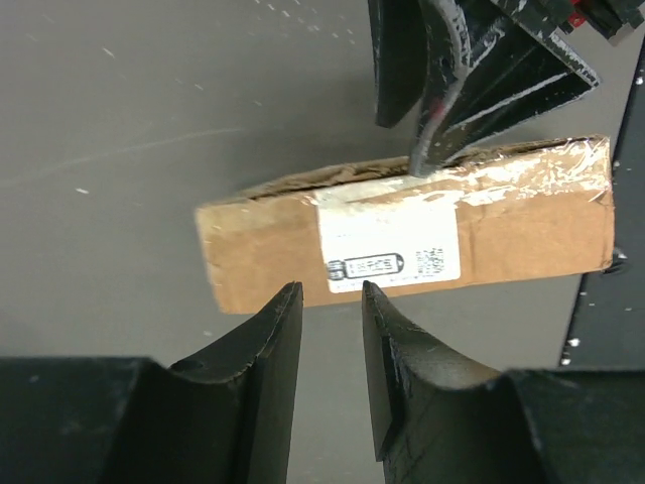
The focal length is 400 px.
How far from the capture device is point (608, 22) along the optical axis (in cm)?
13.0

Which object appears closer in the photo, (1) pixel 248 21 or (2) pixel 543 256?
(2) pixel 543 256

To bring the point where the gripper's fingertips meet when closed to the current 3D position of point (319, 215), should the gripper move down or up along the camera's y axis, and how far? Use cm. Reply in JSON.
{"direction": "up", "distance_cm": 3.5}

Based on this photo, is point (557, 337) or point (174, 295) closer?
point (557, 337)

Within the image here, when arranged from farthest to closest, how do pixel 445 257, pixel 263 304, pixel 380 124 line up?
pixel 263 304 → pixel 445 257 → pixel 380 124

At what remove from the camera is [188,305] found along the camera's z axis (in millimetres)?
339

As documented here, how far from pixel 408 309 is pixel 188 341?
19.3 centimetres

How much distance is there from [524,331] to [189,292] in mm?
273

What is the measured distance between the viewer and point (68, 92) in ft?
1.03

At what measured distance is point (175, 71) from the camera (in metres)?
0.30

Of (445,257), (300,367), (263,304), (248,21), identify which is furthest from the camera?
(300,367)

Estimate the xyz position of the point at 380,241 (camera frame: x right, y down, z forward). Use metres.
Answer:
(0.031, -0.001, 0.229)

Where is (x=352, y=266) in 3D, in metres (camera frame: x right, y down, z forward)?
(0.015, 0.014, 0.236)

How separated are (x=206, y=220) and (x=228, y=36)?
143 millimetres

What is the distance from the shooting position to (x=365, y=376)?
330 mm

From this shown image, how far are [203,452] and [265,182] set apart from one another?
0.877 feet

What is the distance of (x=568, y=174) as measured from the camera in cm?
21.3

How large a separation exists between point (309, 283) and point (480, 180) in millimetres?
115

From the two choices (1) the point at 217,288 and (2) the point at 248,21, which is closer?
(1) the point at 217,288

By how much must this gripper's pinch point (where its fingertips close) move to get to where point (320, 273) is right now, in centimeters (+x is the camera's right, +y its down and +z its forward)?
(-0.5, 0.0, 9.0)

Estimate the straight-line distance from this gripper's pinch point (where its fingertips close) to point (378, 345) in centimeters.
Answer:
5.9

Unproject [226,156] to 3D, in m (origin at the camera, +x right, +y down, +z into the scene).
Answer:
(-0.079, -0.067, 0.306)

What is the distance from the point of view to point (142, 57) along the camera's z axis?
29.8 cm

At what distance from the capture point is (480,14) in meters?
0.11

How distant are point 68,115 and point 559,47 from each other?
34.9cm

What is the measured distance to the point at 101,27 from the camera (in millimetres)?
298

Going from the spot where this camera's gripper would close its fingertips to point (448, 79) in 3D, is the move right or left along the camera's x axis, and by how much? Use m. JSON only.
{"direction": "right", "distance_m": 0.040}
